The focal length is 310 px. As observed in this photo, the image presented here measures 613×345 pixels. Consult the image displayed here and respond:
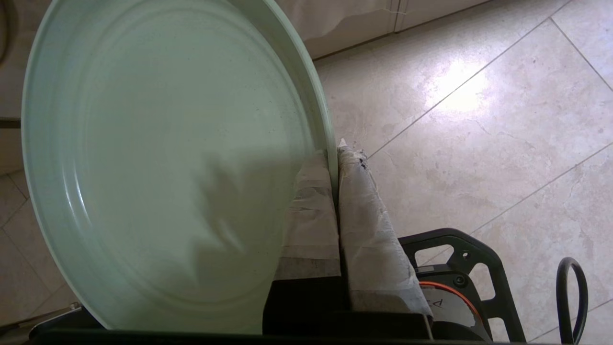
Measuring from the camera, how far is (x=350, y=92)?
0.85 m

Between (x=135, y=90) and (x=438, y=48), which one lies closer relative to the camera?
(x=135, y=90)

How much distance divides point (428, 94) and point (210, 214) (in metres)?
0.77

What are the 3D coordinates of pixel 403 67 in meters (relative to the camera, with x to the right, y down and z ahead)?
(0.250, -0.278, 0.810)

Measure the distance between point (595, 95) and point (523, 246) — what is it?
40.1 cm

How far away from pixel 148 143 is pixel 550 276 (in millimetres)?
993

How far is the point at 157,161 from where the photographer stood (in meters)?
0.18

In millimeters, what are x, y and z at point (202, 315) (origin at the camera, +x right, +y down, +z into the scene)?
(-59, 78, 171)

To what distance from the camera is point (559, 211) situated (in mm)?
777

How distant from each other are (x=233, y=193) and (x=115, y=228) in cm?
8.1

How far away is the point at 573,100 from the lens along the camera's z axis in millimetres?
743

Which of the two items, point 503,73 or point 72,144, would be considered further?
point 503,73

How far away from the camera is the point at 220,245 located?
173mm

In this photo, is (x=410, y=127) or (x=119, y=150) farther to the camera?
(x=410, y=127)

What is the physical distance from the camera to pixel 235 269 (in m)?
0.17

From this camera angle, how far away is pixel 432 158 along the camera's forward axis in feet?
2.71

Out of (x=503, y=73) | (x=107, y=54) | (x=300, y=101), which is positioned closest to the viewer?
(x=300, y=101)

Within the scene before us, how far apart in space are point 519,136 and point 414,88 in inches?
11.32

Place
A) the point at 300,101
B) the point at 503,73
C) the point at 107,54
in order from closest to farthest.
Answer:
the point at 300,101 → the point at 107,54 → the point at 503,73

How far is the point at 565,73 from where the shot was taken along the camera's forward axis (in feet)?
2.43

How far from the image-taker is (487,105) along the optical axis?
0.78 m

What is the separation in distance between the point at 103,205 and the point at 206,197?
0.220 ft

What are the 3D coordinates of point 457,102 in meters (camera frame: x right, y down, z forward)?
(0.382, -0.183, 0.795)
